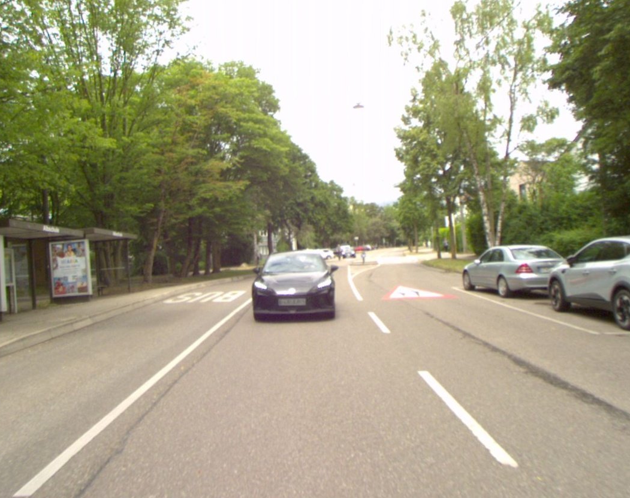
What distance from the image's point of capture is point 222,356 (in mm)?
8714

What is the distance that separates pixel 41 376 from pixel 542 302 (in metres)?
12.5

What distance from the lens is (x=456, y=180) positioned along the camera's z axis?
35764mm

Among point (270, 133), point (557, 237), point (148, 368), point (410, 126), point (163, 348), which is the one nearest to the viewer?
point (148, 368)

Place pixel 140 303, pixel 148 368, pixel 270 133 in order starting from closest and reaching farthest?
1. pixel 148 368
2. pixel 140 303
3. pixel 270 133

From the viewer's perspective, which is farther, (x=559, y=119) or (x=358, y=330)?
(x=559, y=119)

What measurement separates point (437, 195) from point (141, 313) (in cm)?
3067

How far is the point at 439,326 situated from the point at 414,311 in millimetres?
2453

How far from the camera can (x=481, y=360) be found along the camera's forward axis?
8.05 metres

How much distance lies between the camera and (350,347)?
925 centimetres

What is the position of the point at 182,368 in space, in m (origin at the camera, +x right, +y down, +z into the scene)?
(-1.94, 1.74, 7.79)

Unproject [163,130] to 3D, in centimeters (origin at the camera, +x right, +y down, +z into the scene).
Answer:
(-741, -575, 2619)

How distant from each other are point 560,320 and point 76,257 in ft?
47.9

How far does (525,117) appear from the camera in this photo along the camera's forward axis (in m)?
27.0

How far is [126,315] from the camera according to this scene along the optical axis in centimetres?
1425

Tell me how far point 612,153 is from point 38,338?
17019 mm

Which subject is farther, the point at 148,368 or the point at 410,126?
the point at 410,126

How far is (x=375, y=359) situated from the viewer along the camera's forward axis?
8.28 m

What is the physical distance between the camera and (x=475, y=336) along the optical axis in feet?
33.0

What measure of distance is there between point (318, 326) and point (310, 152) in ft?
164

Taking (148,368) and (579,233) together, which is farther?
(579,233)

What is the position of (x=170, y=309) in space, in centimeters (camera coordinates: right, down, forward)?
(-425, 176, 1563)

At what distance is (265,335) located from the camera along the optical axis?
1069cm
